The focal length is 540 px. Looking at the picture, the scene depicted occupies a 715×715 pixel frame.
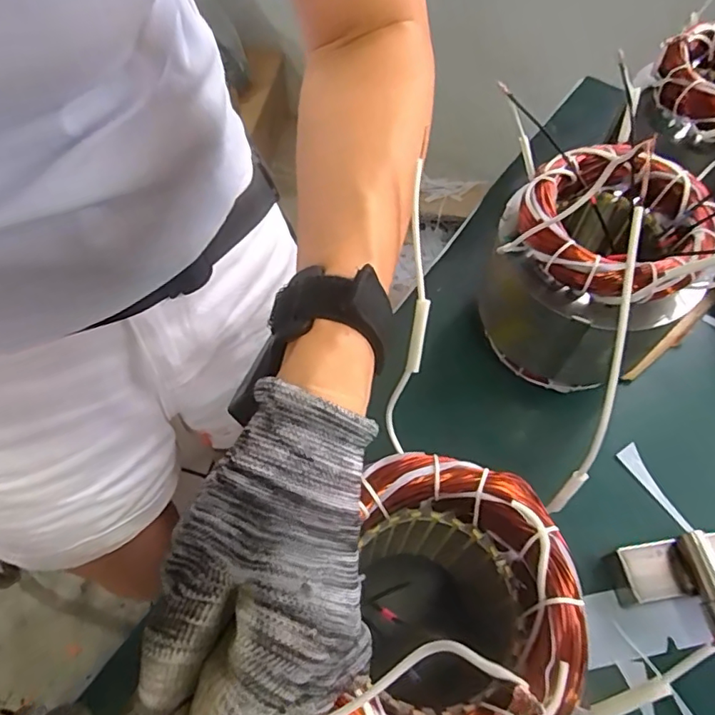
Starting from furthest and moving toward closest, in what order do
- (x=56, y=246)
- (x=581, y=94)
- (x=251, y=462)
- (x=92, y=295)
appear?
1. (x=581, y=94)
2. (x=92, y=295)
3. (x=56, y=246)
4. (x=251, y=462)

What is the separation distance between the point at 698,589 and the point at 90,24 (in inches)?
18.62

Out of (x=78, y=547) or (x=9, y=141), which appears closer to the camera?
(x=9, y=141)

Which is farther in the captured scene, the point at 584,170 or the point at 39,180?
the point at 584,170

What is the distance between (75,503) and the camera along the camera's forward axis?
0.46 meters

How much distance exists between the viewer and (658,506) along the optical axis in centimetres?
44.0

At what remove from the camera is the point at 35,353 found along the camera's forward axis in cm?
33.8

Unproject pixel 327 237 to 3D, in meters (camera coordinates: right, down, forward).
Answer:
(-0.013, -0.052, 0.236)

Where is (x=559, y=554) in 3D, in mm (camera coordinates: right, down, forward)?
(91, 89, 248)

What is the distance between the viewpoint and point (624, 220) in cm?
42.2

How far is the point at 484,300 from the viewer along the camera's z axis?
46.7 cm

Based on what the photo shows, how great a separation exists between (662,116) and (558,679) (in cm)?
47.3

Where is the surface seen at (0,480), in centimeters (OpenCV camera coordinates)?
(-26.7, 9.2, 40.7)

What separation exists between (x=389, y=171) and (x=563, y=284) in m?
0.19

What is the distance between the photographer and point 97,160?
0.27 metres

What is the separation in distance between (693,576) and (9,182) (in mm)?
475

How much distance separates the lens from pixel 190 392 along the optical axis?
1.506 feet

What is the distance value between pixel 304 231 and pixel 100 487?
328 millimetres

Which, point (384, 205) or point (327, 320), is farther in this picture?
point (384, 205)

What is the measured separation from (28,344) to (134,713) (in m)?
0.23

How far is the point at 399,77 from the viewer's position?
0.26m

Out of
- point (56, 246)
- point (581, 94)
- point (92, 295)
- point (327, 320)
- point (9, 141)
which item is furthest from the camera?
point (581, 94)

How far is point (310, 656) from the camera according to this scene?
0.565 feet
